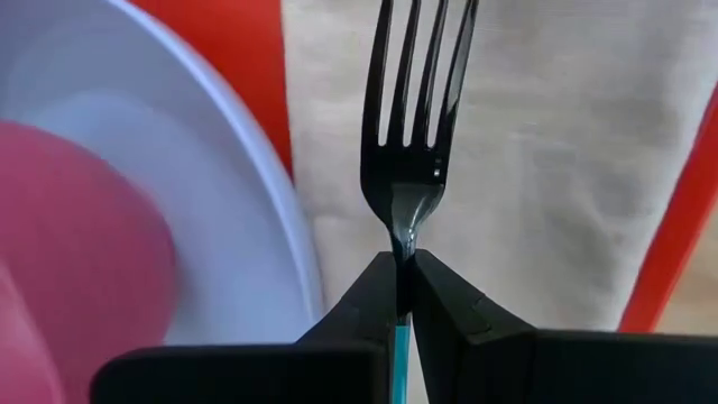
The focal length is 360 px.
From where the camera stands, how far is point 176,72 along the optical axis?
14.3 centimetres

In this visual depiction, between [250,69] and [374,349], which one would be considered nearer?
[374,349]

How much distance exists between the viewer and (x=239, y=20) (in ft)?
0.479

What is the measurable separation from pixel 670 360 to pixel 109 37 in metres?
0.195

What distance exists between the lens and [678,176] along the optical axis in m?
0.085

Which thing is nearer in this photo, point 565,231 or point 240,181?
point 565,231

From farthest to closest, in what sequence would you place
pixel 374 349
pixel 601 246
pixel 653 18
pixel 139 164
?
1. pixel 139 164
2. pixel 601 246
3. pixel 653 18
4. pixel 374 349

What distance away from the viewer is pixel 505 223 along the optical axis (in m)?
0.117

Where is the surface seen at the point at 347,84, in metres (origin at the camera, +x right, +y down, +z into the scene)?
(-0.006, -0.042, 0.128)

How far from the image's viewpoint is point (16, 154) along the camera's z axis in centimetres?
12.4

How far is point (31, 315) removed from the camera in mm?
104

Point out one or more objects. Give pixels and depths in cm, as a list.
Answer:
- fork (402, 172): 10.2 cm

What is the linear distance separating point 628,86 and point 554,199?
0.034 meters

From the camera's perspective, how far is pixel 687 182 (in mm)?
85

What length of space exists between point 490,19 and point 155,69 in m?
0.131

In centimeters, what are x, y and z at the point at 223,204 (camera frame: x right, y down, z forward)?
(-6.6, 0.0, 16.9)

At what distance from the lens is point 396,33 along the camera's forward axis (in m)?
0.102

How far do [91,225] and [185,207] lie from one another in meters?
0.051
